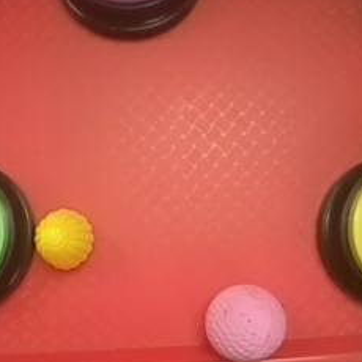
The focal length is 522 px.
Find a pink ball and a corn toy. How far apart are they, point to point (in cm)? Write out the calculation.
Pink ball: at (246, 323), depth ≈ 25.9 cm
Corn toy: at (65, 241), depth ≈ 26.6 cm
Difference across the image ≈ 10.0 cm
Depth difference = 26.6 - 25.9 = 0.7 cm
Total distance = sqrt(difference across the image^2 + depth difference^2) = sqrt(10.0^2 + 0.7^2) = 10.0 cm
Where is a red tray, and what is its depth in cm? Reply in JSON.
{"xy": [163, 110], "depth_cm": 30.5}
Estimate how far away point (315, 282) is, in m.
0.300
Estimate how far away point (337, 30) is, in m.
0.312
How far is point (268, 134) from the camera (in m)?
0.305
